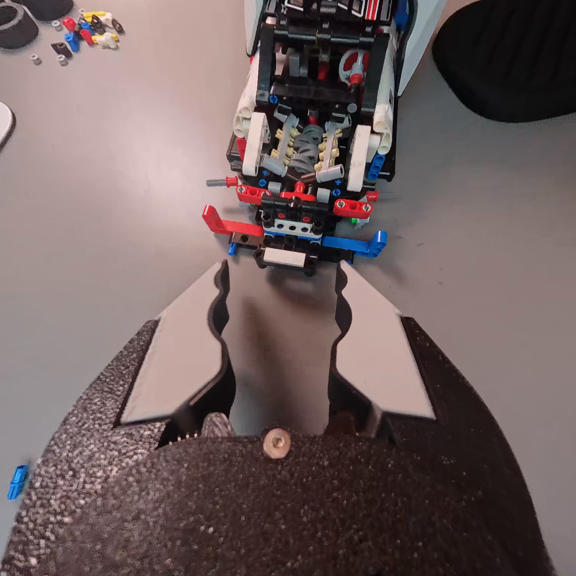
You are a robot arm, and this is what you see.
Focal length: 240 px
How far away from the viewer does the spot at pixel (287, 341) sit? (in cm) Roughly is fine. 16cm
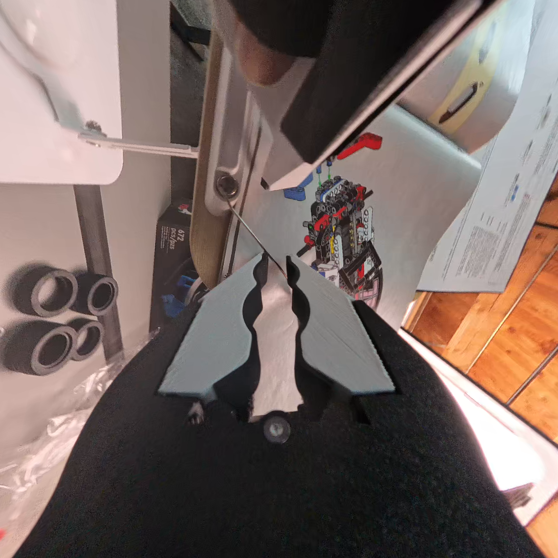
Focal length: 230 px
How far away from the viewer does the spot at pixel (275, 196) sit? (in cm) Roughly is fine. 14cm
